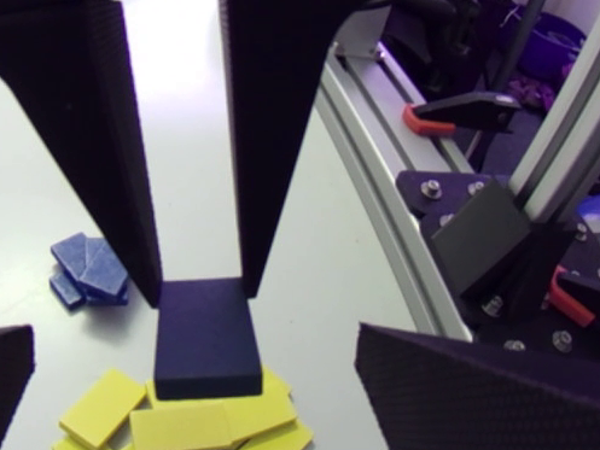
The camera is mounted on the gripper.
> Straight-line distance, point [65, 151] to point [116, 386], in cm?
around 16.7 cm
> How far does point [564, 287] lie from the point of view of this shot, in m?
around 0.301 m
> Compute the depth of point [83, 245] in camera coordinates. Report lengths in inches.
around 11.1 in
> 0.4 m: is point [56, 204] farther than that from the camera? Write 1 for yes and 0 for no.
0
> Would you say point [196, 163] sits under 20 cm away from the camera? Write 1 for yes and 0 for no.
0
